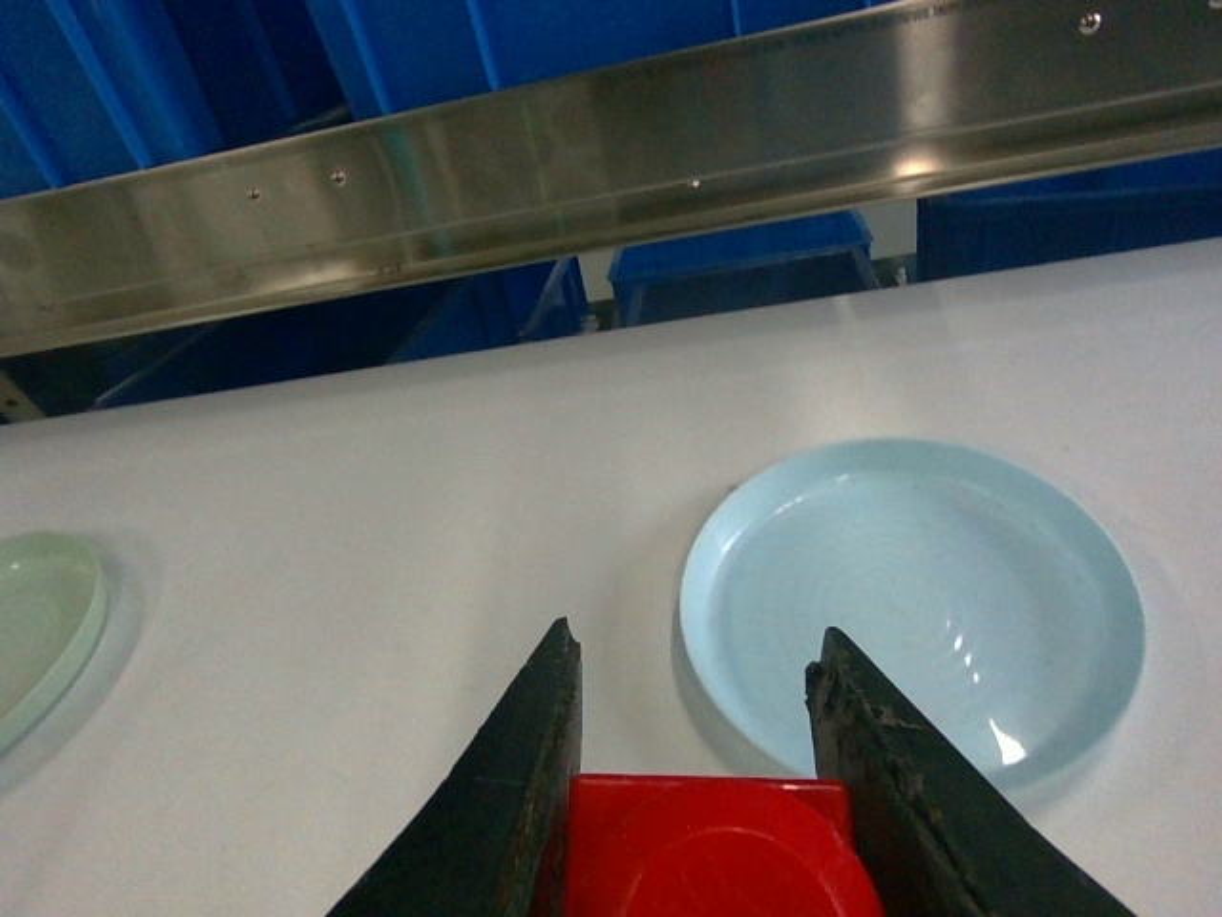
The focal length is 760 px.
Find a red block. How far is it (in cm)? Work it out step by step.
Position in the image: (707, 849)
Edge pixels: (568, 845), (854, 845)
Span in pixels = 854 - 568 = 286 px
Real span ~ 2.8 cm
Distance from the camera = focal length * real span / span in pixels = 760 * 2.8 / 286 = 7.4 cm
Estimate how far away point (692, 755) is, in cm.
30.7
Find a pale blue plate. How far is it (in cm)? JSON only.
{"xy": [919, 591], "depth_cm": 33.6}
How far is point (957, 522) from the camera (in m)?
0.358
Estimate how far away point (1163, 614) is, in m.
0.307
